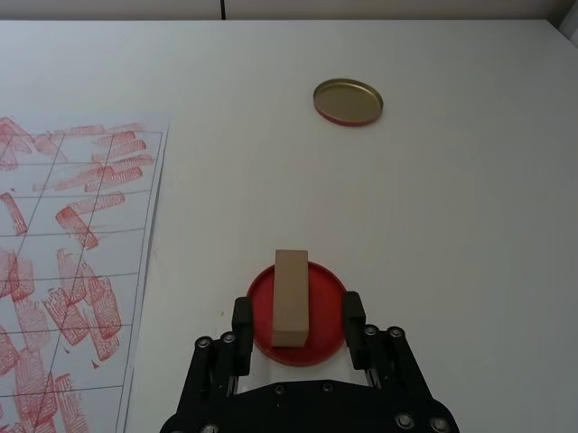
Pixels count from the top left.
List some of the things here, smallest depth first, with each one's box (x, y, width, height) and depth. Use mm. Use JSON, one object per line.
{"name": "wooden block", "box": [272, 250, 37, 97], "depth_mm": 167}
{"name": "white paper sheet", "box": [0, 115, 168, 318], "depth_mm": 258}
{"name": "gold jar lid", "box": [313, 78, 71, 48], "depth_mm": 338}

